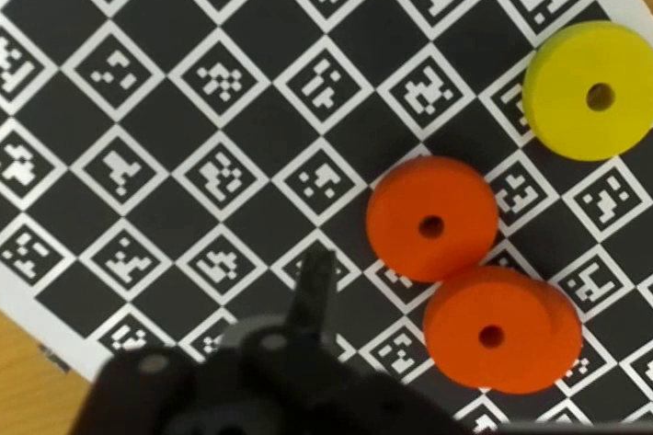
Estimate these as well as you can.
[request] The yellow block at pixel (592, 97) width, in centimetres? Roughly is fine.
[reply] 4 cm
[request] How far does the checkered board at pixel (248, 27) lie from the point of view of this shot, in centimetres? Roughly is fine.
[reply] 18 cm
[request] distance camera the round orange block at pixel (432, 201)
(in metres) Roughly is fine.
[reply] 0.19 m
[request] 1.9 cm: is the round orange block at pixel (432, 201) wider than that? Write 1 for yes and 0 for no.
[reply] 1
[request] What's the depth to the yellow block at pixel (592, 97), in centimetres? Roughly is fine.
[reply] 18 cm
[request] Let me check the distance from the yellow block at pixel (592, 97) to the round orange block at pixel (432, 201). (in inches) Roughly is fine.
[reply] 2 in
